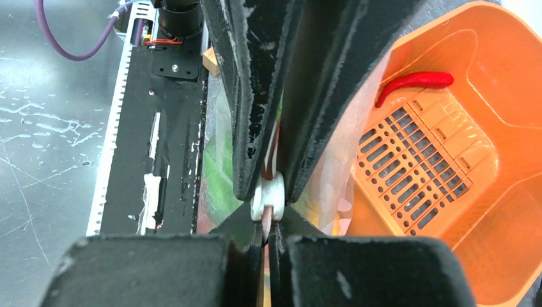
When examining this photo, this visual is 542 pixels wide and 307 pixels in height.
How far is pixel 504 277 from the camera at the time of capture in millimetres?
277

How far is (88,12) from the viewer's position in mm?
434

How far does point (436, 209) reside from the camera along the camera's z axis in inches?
17.12

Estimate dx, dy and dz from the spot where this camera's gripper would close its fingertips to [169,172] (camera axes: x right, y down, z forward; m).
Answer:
(-0.137, 0.008, 0.234)

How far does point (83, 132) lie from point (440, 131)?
566mm

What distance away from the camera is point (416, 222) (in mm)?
420

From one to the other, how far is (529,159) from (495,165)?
0.164 feet

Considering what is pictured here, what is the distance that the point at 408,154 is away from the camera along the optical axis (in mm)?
457

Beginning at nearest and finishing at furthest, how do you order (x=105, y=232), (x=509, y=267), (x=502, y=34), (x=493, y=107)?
(x=509, y=267), (x=105, y=232), (x=502, y=34), (x=493, y=107)

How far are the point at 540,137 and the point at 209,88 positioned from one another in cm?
52.3

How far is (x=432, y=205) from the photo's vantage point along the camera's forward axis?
436 millimetres

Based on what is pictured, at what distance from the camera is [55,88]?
15.13 inches

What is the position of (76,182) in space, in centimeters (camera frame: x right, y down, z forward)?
(-24.9, 3.6, 35.3)

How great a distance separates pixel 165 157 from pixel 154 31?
0.715ft

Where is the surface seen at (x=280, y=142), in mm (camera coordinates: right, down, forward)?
(3, -4, 85)

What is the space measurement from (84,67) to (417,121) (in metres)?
0.540

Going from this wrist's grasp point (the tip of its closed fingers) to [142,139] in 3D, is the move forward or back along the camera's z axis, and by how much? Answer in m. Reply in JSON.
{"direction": "forward", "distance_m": 0.239}

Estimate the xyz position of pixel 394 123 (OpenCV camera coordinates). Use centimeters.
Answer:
(21.3, -5.3, 47.0)

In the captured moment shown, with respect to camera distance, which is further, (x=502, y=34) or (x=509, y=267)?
(x=502, y=34)

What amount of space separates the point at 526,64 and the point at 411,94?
0.505 ft

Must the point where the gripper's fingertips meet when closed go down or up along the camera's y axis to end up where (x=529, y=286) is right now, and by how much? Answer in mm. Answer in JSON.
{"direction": "down", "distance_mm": 106}

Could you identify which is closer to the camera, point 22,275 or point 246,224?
point 246,224

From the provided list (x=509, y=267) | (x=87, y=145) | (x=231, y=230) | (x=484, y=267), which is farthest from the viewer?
(x=87, y=145)

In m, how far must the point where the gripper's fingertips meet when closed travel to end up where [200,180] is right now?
0.261

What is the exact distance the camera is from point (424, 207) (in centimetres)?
43.2

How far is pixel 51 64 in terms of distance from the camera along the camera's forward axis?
0.394m

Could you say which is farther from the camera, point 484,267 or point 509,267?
point 484,267
